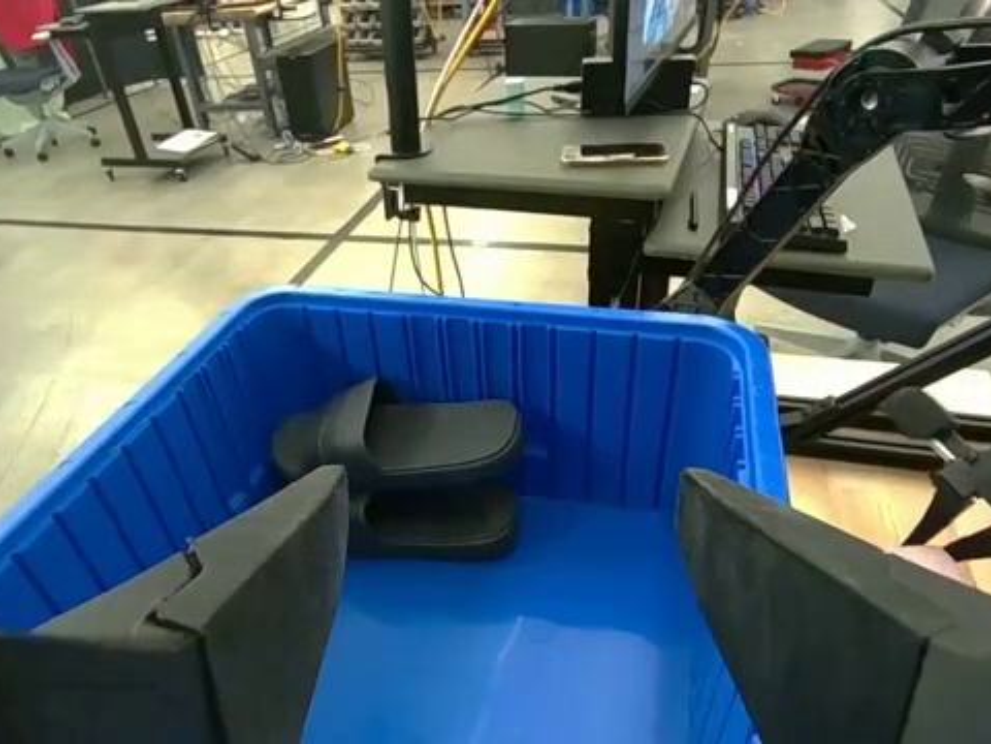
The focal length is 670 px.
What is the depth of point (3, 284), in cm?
303.8
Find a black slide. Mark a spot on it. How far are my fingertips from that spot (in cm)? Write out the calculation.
Where the fingertips would meet: at (516, 495), depth ≈ 11.0 cm
Black slide: at (409, 445), depth ≈ 56.5 cm
Ahead = object depth − fingertip depth = 56.5 − 11.0 = 45.5 cm
Right of the fingertips ≈ -4.7 cm
Down from the fingertips ≈ 3.7 cm
Total distance = √(ahead² + right² + down²) = √(45.5² + (-4.7)² + 3.7²) = 45.9 cm
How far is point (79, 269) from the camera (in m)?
3.10
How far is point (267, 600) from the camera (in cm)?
7.2
